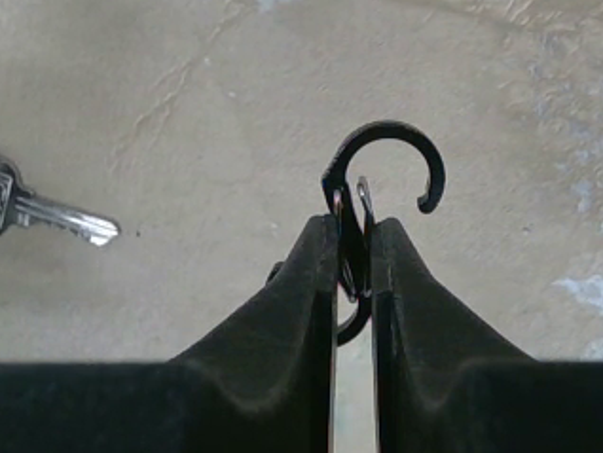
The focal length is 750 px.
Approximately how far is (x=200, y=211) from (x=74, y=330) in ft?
0.187

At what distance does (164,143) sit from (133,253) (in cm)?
3.6

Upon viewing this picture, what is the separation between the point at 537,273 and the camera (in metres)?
0.220

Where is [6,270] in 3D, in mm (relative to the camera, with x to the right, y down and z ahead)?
(-92, 13, 242)

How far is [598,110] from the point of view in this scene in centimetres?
20.5

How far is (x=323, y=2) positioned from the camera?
0.685ft

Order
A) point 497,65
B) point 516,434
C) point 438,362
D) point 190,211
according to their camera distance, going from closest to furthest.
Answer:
point 516,434 < point 438,362 < point 497,65 < point 190,211

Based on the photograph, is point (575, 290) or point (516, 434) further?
point (575, 290)

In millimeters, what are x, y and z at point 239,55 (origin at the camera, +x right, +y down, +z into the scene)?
(-18, -50, 216)

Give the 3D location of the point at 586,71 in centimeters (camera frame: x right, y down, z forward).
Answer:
(8.1, -4.4, 20.3)

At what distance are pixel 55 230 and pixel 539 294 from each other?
14.9 cm

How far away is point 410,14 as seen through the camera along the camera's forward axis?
0.206 meters

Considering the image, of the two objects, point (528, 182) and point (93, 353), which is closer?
point (528, 182)

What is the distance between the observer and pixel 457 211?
0.218 m

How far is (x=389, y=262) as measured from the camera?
11.6 cm

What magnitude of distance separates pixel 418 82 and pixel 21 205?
0.126m

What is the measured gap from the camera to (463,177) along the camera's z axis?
21.6cm

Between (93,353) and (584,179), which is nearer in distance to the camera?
(584,179)

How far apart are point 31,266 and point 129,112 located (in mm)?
59

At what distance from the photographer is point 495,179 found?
8.44 inches

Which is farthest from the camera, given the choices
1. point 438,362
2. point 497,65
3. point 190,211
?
point 190,211

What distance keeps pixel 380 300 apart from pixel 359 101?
12.2cm

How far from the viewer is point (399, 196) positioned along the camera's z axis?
0.219 metres
